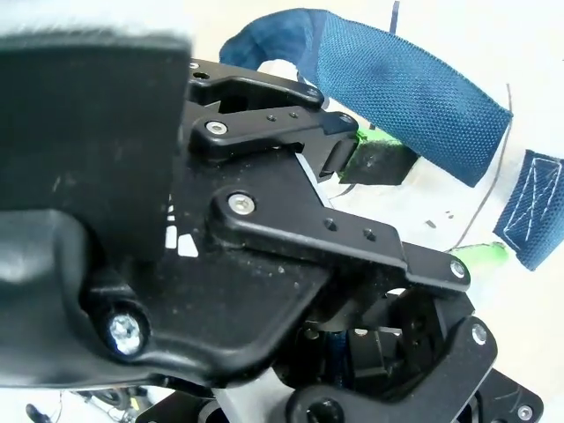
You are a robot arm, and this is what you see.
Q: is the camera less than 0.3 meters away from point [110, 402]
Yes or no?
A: no
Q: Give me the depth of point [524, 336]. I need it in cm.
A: 33.6
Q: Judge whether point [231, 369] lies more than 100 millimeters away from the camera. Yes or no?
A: no
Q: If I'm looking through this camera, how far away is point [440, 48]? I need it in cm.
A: 26.7
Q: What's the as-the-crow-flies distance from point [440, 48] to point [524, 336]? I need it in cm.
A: 39.1
